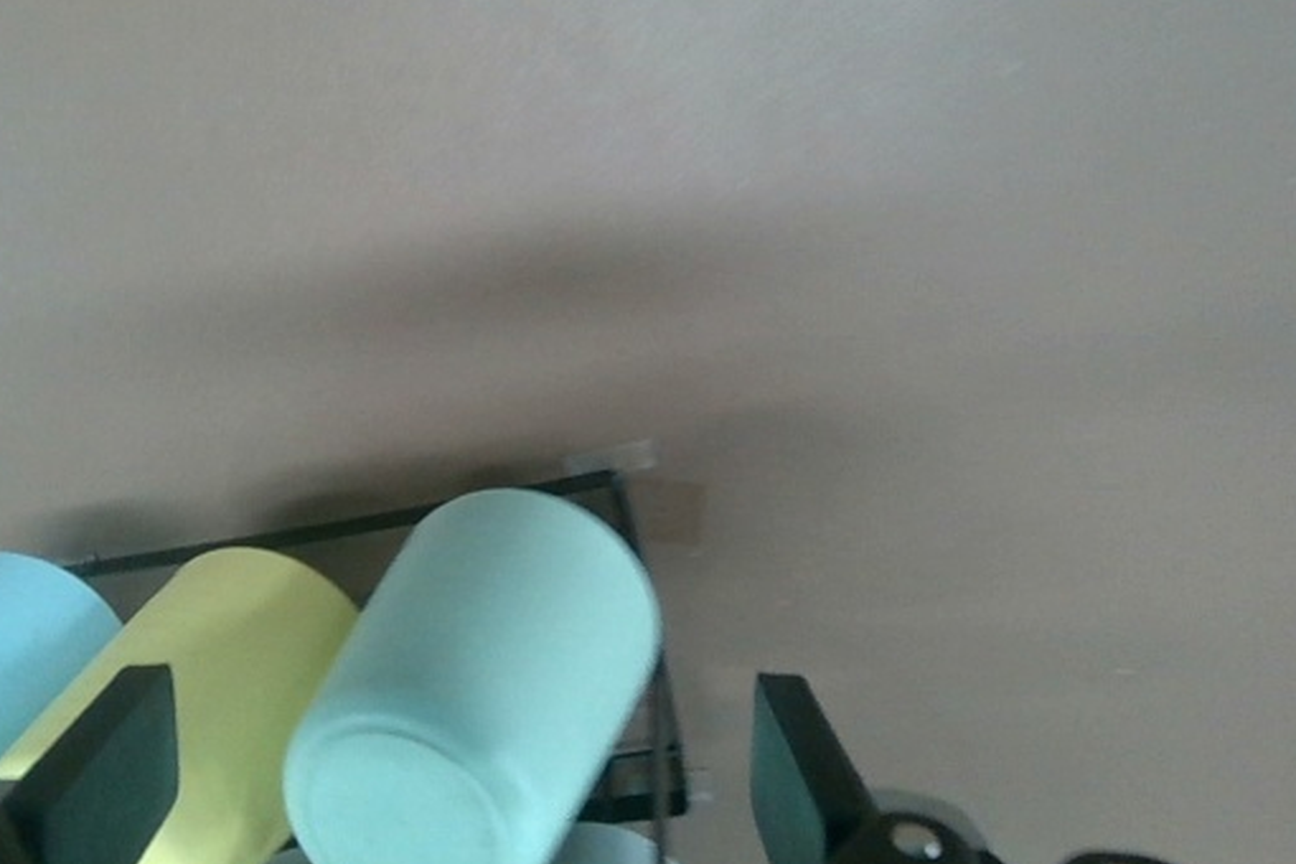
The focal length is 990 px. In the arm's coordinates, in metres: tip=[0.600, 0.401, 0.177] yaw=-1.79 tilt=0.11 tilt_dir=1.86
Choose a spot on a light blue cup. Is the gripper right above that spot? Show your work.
Light blue cup: at (448, 750)
Where the gripper would land: (523, 521)
Gap right in the picture ~ -0.009 m
Gap up in the picture ~ -0.025 m
Picture right, in the arm's axes = (cos(yaw), sin(yaw)) = (cos(-1.79), sin(-1.79)) = (-0.217, -0.976)
Picture up, in the arm's axes = (-sin(yaw), cos(yaw)) = (0.976, -0.217)
Move = gap right * picture right + gap up * picture up = -0.009 * (-0.217, -0.976) + (-0.025) * (0.976, -0.217) = (-0.022, 0.014) m
New position = tip + move = (0.600, 0.401) + (-0.022, 0.014) = (0.578, 0.415) m
Length of the move = sqrt((-0.022)**2 + 0.014**2) = 0.026 m
Lined up (within 0.02 m)? 0.026 >= 0.02, so no
